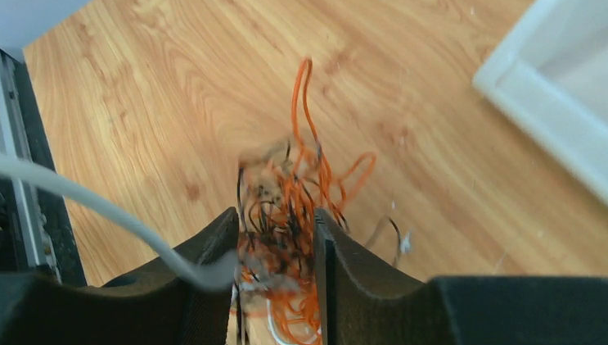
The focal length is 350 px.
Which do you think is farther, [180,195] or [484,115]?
[180,195]

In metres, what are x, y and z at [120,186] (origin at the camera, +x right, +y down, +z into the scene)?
(-0.168, 0.013, 0.316)

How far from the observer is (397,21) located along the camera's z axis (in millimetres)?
314

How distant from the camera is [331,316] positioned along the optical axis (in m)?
0.09

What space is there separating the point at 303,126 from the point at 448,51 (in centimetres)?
13.3

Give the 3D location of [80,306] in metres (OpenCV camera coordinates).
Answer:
(-0.027, 0.016, 0.041)

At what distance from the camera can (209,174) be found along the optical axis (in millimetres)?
297

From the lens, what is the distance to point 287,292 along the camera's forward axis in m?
0.23

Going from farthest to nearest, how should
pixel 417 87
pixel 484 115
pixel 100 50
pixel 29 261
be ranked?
pixel 100 50 > pixel 29 261 > pixel 417 87 > pixel 484 115

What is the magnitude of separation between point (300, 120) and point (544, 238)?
0.619ft

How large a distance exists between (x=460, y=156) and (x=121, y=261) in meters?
0.28

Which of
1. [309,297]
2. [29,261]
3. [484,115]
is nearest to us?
[309,297]

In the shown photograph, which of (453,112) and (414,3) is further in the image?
(414,3)

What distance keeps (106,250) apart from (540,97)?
337 millimetres

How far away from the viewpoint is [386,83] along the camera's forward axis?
0.29 metres

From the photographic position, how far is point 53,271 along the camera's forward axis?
1.028ft

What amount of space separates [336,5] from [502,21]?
0.14 m

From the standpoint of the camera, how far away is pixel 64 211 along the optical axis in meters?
0.33

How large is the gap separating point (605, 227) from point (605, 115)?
0.08 meters

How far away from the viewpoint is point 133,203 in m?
0.30

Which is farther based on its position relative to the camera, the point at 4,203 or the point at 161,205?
the point at 4,203

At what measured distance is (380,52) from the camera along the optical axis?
305 millimetres

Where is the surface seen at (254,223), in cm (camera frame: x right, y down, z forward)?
(-3.7, 3.8, 26.2)
